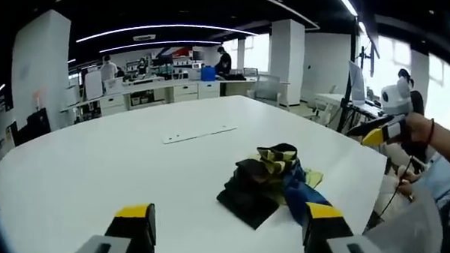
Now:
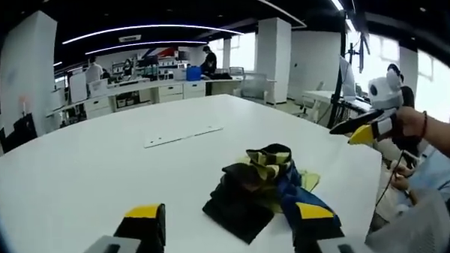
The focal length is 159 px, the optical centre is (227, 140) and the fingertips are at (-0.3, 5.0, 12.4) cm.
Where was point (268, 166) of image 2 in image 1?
[275, 162]
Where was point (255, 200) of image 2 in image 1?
[262, 192]
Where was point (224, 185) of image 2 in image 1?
[236, 177]
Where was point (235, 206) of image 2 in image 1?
[245, 196]
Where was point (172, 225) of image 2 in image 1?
[184, 214]
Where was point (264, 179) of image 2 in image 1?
[271, 172]
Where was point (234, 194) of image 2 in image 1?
[244, 185]
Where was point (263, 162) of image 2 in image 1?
[271, 158]
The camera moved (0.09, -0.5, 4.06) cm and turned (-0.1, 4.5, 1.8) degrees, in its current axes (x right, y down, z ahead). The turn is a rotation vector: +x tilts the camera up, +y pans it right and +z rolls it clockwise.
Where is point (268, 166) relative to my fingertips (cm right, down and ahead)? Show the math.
Match in image 1: (275, 162)
Lens distortion: small
Without the rotation = (275, 162) rotated by (0.1, -4.5, -1.8) degrees = (262, 160)
Parallax in x = 262 - 268 = -6 px, too small to triangulate
Depth by eye: about 26.8 cm
Right of the camera: about 7.1 cm
Down from the camera: about 4.6 cm
From the fingertips = (right, down, depth) - fingertips = (7.1, 4.6, 26.8) - (-0.3, 5.0, 12.4) = (7.4, -0.4, 14.4) cm
Would the fingertips close on that exact spot? no
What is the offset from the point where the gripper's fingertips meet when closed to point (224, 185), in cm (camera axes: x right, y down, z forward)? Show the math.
Match in image 1: (236, 177)
Lens distortion: small
Without the rotation = (236, 177) rotated by (0.1, -4.5, -1.8) degrees = (225, 177)
Parallax in y = 177 - 185 = -8 px, too small to triangulate
Depth by eye: about 26.7 cm
Right of the camera: about -0.5 cm
Down from the camera: about 7.9 cm
From the fingertips = (right, down, depth) - fingertips = (-0.5, 7.9, 26.7) - (-0.3, 5.0, 12.4) = (-0.2, 2.9, 14.3) cm
Would the fingertips close on that exact spot? no
